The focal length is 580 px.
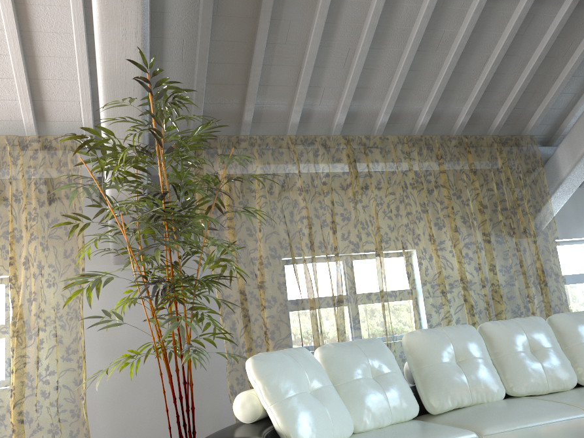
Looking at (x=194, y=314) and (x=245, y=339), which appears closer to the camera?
(x=194, y=314)

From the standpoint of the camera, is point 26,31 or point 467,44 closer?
point 26,31

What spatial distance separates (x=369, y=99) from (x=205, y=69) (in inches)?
60.1

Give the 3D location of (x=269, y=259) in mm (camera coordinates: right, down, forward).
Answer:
(-382, 689, 9891)

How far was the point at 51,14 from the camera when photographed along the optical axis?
156 inches

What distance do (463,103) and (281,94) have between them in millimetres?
1795

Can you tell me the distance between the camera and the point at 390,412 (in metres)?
2.71

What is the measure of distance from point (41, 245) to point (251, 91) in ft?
26.0

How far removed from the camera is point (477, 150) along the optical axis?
10393 mm

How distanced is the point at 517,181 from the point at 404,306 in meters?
3.32

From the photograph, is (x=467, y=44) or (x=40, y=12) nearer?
(x=40, y=12)

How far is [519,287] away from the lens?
408 inches

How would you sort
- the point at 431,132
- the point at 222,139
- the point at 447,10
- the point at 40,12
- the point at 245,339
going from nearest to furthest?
the point at 40,12
the point at 447,10
the point at 431,132
the point at 222,139
the point at 245,339

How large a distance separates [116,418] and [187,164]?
2457mm

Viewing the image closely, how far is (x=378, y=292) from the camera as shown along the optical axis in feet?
34.0

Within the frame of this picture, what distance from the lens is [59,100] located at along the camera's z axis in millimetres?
4509

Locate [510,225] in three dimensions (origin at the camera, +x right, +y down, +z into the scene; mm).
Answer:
(4053, 121, 10669)

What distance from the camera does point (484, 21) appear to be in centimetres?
475

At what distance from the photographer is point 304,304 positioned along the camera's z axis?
417 inches

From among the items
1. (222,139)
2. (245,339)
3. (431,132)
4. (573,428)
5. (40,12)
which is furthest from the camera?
(245,339)

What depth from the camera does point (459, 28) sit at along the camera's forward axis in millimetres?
4750

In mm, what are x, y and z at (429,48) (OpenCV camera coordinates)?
(1158, -1437, 4852)

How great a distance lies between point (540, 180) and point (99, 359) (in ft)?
28.1
